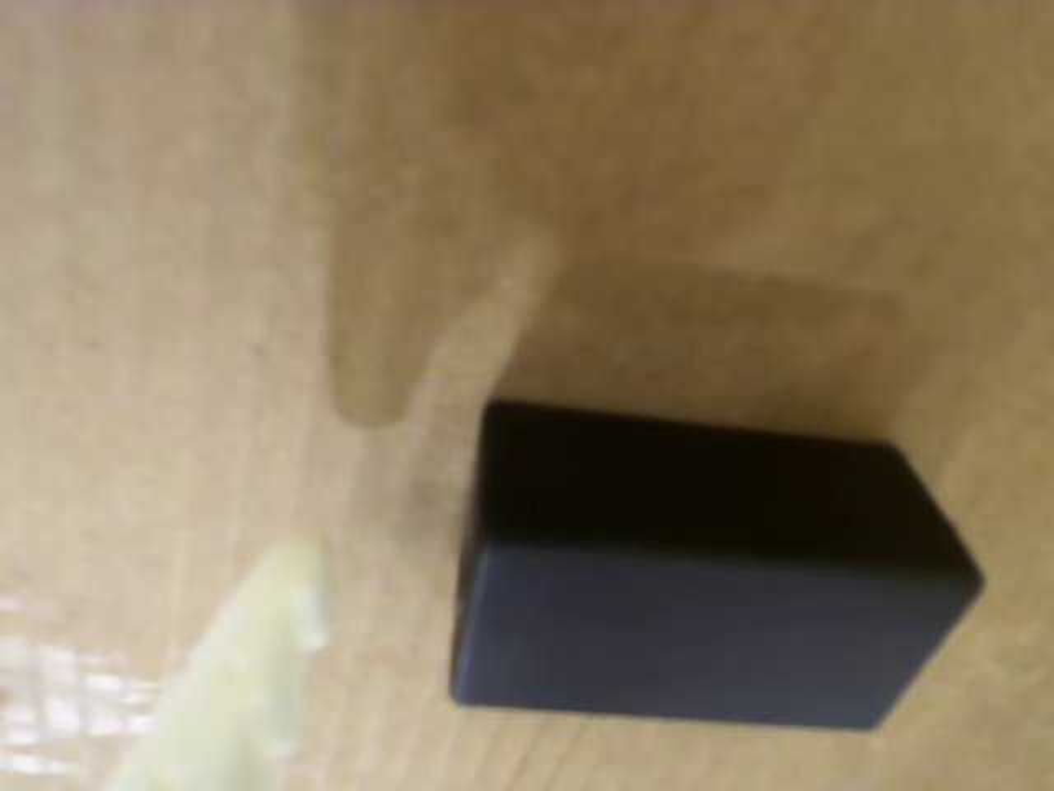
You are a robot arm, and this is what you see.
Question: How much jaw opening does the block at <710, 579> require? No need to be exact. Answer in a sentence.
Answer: My estimate is 22 mm.

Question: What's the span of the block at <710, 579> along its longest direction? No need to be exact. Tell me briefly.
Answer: 36 mm, roughly.

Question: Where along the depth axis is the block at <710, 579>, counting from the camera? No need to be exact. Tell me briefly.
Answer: Somewhere near 95 mm.

